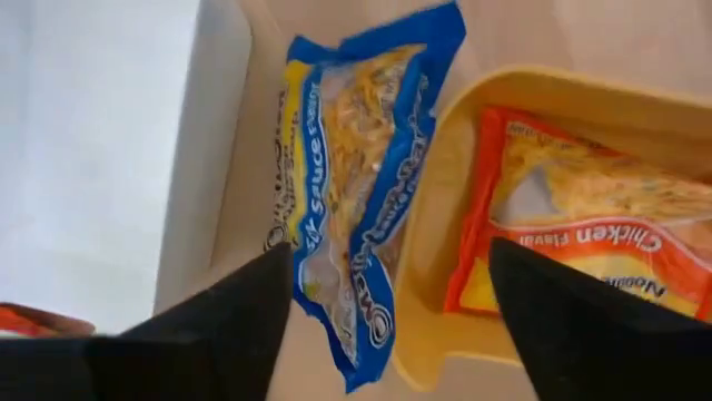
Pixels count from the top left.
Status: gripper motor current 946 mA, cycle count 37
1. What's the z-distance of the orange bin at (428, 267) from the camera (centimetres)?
about 23.0 cm
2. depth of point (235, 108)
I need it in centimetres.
about 21.0 cm
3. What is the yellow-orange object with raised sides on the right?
A plastic tray or bin
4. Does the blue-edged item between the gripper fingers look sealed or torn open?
It looks sealed
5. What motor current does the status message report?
946 mA
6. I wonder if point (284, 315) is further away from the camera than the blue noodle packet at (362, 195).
nope
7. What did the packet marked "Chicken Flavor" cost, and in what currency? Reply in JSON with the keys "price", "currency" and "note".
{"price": null, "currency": null, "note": "The photo doesn't show what it cost."}
